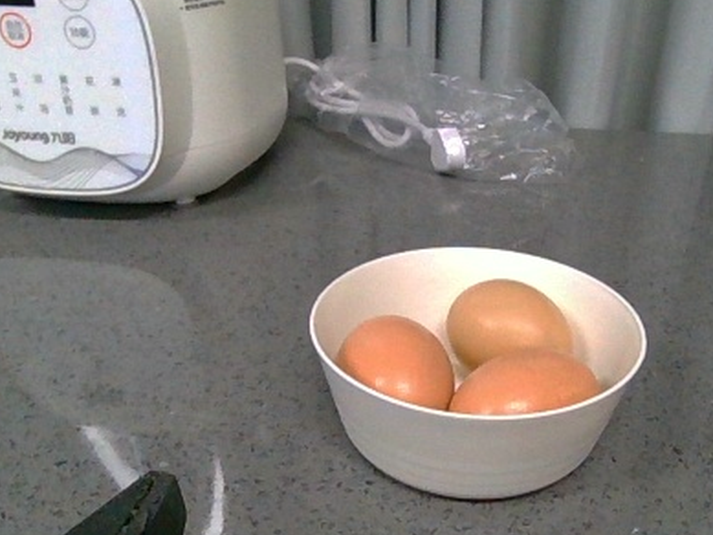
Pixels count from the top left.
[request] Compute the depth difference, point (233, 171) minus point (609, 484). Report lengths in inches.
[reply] Depth difference is 9.8 in.
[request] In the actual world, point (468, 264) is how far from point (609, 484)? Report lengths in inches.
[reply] About 4.2 in, straight-line.
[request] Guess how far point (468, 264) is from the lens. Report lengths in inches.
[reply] Estimated at 12.1 in.
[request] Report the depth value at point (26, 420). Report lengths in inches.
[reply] About 11.3 in.
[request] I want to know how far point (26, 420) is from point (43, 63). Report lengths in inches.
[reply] I get 8.6 in.
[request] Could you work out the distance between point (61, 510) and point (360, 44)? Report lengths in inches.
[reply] They're about 20.1 in apart.
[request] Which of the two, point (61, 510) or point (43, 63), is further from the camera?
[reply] Point (43, 63) is more distant.
